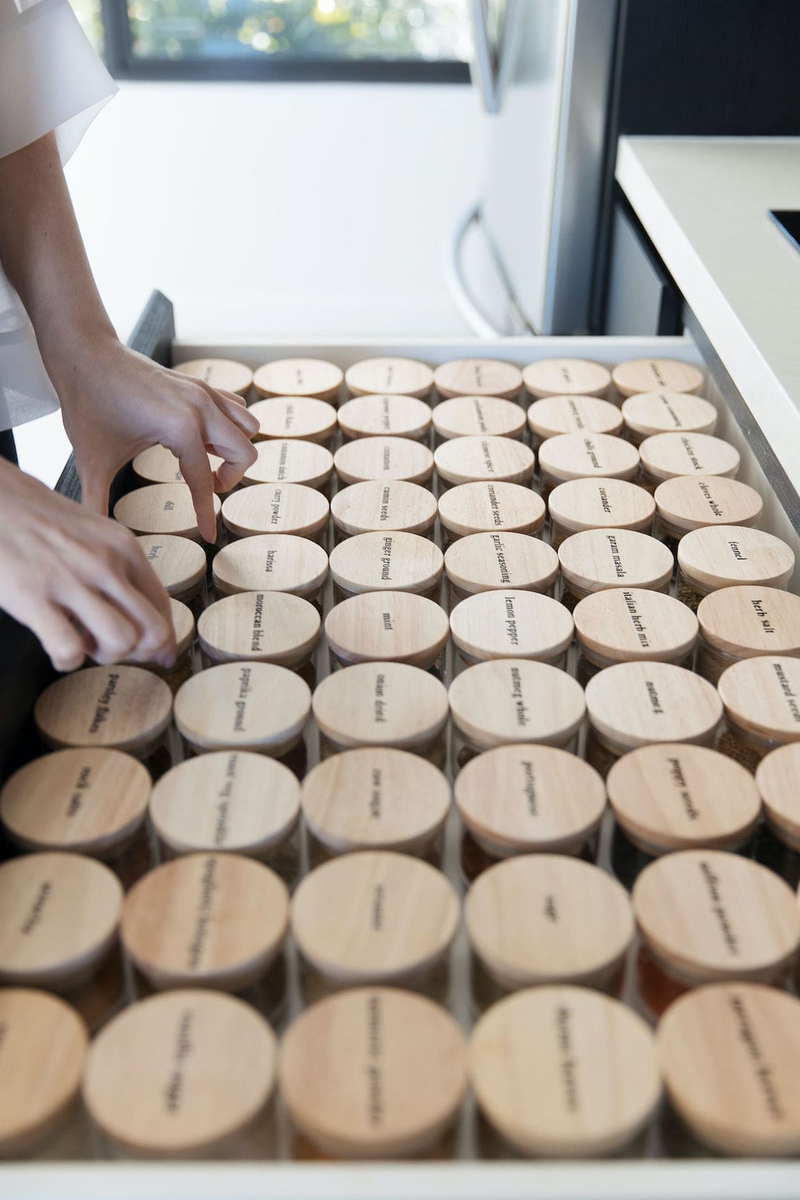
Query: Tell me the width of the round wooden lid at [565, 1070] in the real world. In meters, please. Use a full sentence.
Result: To fit around the round wooden lid at [565, 1070], the fingers should spread 0.061 metres.
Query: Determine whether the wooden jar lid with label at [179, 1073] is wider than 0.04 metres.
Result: Yes.
